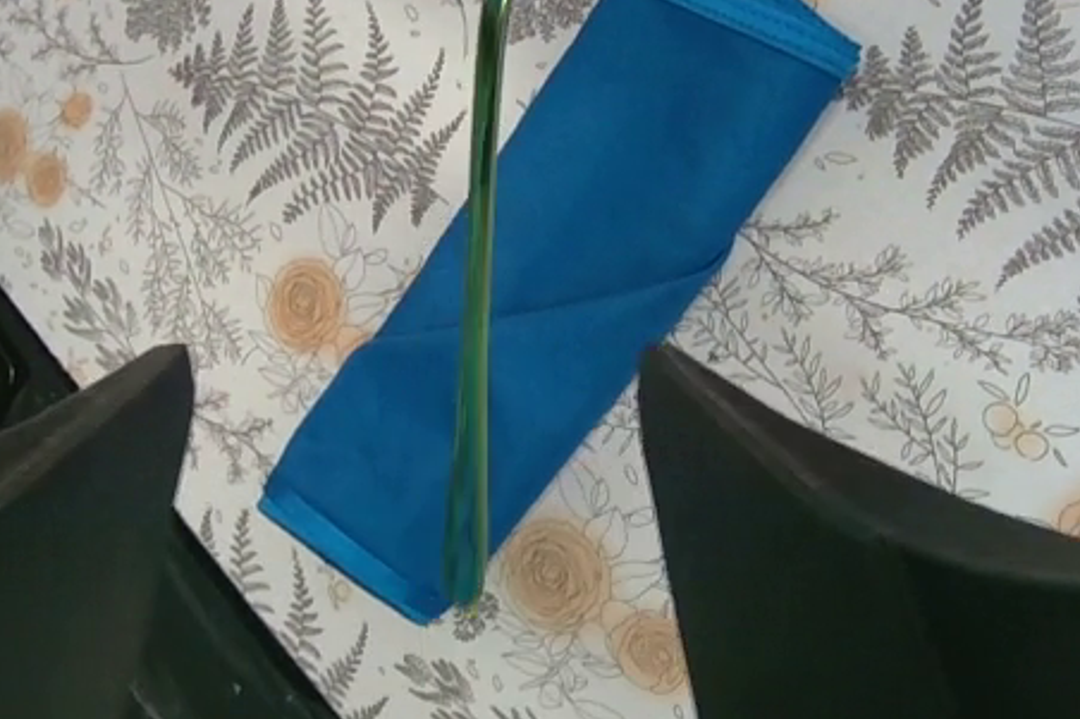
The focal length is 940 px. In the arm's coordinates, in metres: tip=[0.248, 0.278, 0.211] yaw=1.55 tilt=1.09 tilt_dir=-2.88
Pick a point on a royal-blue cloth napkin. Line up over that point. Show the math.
Royal-blue cloth napkin: at (694, 82)
Spot straight below the gripper: (691, 379)
Error right in the picture ≈ 0.011 m
Error up in the picture ≈ 0.094 m
Picture right, in the arm's axes = (cos(yaw), sin(yaw)) = (cos(1.55), sin(1.55)) = (0.021, 1.000)
Picture up, in the arm's axes = (-sin(yaw), cos(yaw)) = (-1.000, 0.021)
Move = error right × picture right + error up × picture up = 0.011 × (0.021, 1.000) + 0.094 × (-1.000, 0.021) = (-0.094, 0.013) m
Goal = tip + move = (0.248, 0.278) + (-0.094, 0.013) = (0.154, 0.291) m
Distance to move = √((-0.094)² + 0.013²) = 0.095 m
Lined up already (within 0.02 m)? 0.095 ≥ 0.02, so no
